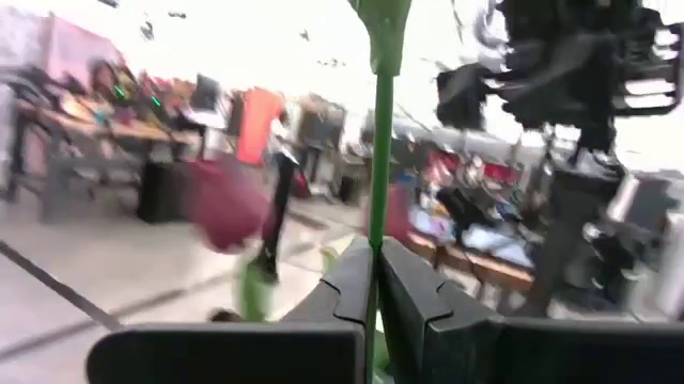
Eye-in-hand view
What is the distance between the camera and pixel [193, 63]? About 4.171 m
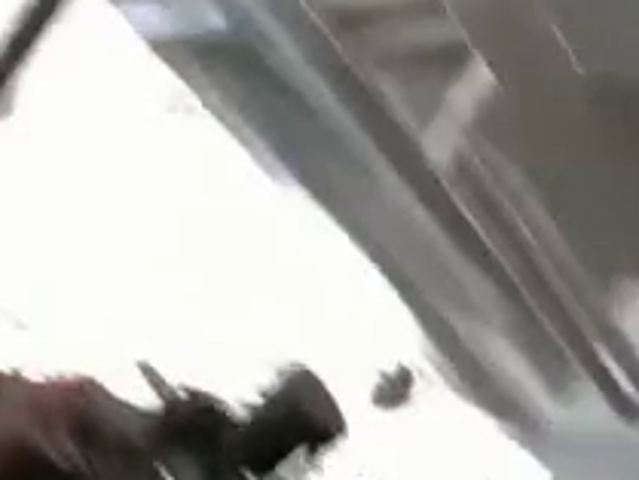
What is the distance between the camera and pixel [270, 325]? About 3.675 m
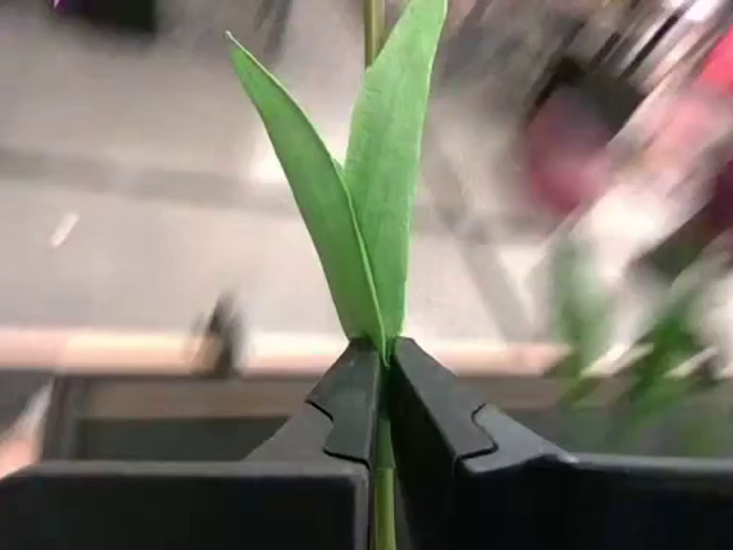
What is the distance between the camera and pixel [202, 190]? About 1.832 m
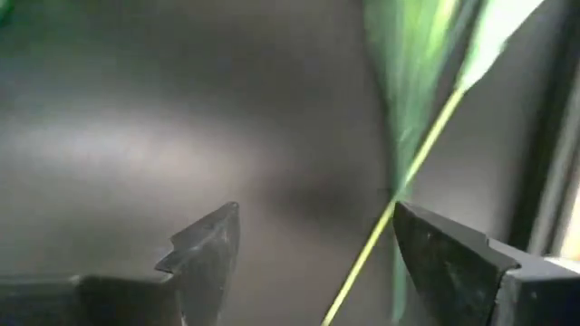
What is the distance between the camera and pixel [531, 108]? About 0.194 m
